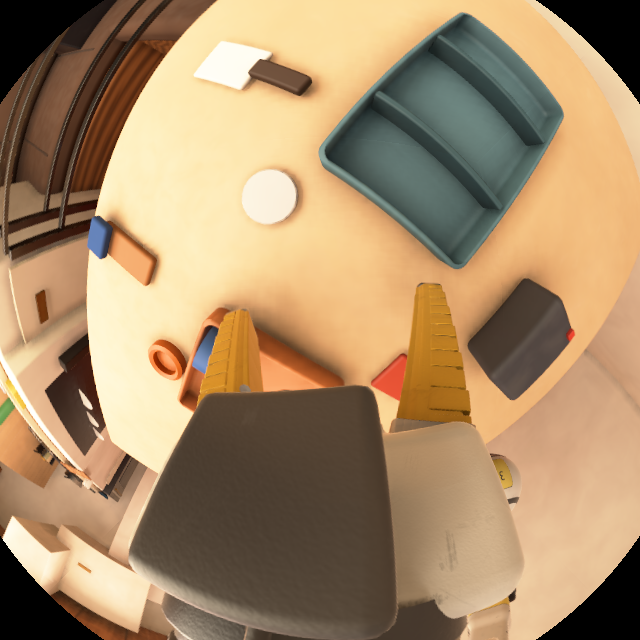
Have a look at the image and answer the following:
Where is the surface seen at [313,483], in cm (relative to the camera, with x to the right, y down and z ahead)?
(-0.1, 1.8, 2.1)

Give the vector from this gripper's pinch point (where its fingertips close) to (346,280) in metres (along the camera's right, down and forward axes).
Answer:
(0.013, -0.026, 0.019)

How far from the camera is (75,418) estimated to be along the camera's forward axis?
588 mm

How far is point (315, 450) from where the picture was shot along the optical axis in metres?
0.03

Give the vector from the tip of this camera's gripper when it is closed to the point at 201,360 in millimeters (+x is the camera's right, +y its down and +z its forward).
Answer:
(-106, 39, 3)

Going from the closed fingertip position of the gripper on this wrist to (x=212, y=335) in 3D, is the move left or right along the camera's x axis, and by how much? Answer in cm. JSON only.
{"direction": "left", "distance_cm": 9.7}

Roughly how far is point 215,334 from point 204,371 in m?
0.03

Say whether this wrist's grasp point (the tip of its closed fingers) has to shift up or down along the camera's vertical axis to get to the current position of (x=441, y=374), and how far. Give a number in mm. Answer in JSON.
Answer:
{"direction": "down", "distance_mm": 25}

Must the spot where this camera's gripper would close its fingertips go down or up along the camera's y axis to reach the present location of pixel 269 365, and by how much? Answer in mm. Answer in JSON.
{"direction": "down", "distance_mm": 52}

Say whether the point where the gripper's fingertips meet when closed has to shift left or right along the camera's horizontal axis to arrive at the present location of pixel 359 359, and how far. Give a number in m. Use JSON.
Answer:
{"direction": "right", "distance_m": 0.030}

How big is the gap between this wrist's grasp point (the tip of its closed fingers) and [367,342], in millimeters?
64

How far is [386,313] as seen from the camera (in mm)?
199

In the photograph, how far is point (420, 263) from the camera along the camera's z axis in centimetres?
17.6

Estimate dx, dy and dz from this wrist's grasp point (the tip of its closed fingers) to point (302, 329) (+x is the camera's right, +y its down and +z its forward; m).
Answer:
(-0.025, 0.015, 0.043)

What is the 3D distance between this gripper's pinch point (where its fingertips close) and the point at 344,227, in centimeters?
6.6

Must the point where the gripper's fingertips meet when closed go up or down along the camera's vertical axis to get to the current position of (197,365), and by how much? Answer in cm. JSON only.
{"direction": "down", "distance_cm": 4.4}

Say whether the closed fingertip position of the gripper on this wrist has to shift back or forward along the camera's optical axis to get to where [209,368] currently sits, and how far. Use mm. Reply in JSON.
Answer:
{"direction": "back", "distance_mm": 68}

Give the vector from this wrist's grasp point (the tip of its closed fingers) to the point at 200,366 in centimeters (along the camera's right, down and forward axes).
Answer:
(-10.9, 4.5, 0.6)

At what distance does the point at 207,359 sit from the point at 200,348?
0.035 ft
